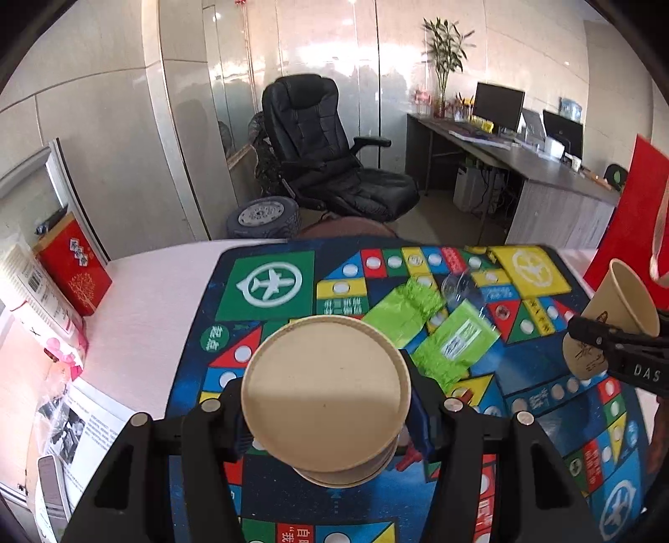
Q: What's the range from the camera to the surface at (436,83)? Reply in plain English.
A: From the lens, the surface at (436,83) is about 58.8 in away.
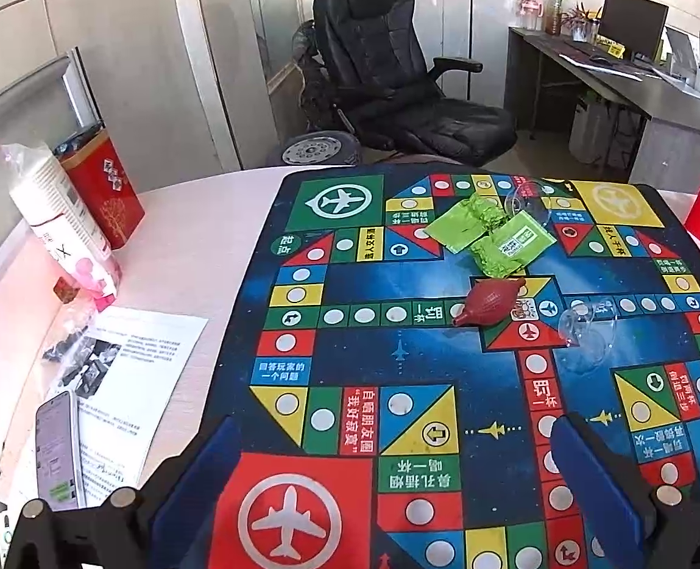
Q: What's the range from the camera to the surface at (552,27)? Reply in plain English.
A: From the lens, the surface at (552,27) is about 64.2 in away.
